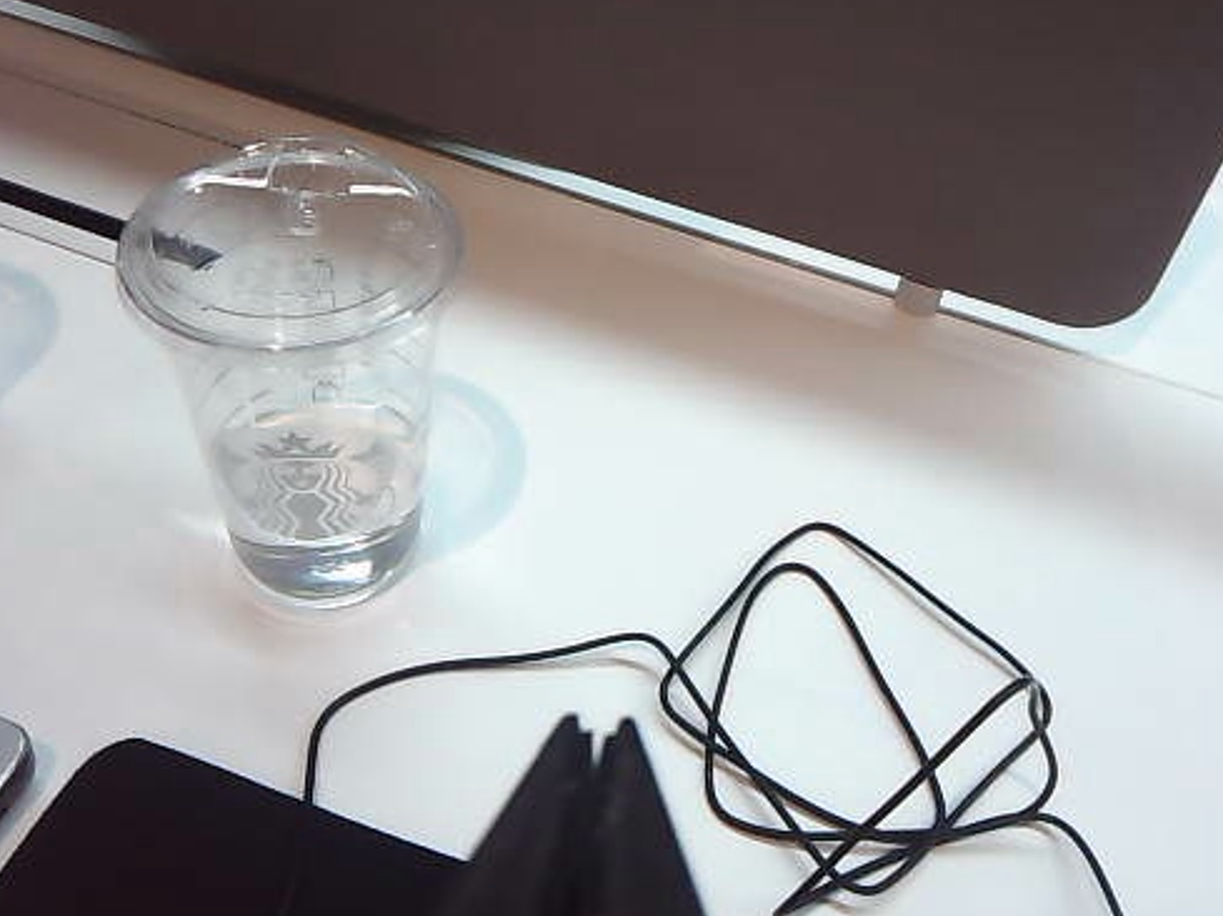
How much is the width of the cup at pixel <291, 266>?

82 millimeters wide.

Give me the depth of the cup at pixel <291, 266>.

331 millimeters from the camera.

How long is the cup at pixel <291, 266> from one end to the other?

Roughly 153 millimeters at its longest.

